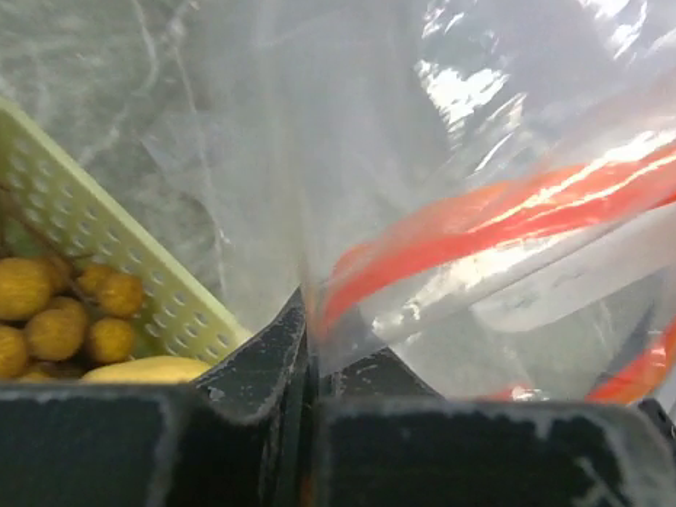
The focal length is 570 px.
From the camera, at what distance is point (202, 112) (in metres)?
0.41

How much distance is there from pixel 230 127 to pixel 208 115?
18 millimetres

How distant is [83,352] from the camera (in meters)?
0.26

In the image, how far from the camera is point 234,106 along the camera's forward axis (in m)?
0.43

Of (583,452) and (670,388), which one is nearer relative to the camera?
(583,452)

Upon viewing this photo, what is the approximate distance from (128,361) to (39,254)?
6.3 cm

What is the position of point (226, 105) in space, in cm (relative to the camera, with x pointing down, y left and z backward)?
(-11.3, 8.5, -42.8)

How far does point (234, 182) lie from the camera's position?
0.40 m

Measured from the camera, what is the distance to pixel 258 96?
0.43 m

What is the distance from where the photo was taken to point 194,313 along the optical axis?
27.6 centimetres

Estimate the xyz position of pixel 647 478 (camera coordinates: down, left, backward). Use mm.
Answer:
(13, -18, -34)

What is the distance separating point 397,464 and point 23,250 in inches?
10.66

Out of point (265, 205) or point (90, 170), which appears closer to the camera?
point (90, 170)

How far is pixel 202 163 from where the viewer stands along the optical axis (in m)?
0.40

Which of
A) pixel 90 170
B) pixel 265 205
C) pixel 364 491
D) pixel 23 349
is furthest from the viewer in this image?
pixel 265 205

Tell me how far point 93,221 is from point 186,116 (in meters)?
0.15

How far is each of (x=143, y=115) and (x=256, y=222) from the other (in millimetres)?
107

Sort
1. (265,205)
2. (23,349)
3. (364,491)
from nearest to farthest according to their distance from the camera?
(364,491), (23,349), (265,205)

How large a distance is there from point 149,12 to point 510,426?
0.47 m

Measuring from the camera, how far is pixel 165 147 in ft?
1.27

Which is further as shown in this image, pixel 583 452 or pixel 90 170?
pixel 90 170

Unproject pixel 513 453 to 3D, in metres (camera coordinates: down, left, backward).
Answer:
(0.012, -0.010, -0.034)

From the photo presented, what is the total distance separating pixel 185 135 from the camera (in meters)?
0.40
